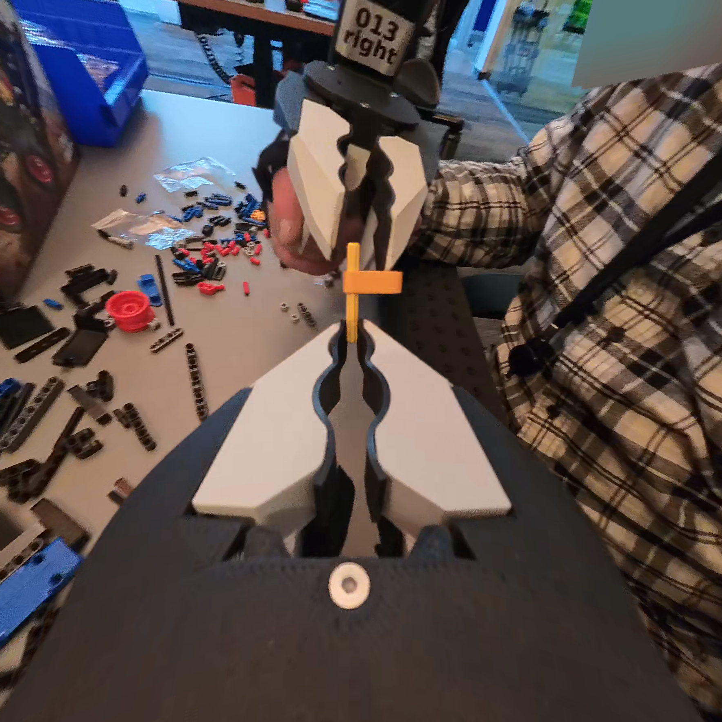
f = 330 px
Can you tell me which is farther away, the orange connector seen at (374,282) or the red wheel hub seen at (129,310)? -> red wheel hub
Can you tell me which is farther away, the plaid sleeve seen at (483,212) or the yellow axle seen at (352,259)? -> plaid sleeve
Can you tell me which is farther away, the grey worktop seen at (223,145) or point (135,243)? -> grey worktop seen at (223,145)
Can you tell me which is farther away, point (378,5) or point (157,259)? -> point (157,259)
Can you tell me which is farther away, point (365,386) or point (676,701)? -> point (365,386)
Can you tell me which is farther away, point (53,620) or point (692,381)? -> point (692,381)
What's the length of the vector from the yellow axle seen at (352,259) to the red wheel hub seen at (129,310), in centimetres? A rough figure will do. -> 24
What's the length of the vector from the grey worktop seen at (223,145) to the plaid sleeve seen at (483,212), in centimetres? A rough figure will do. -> 39
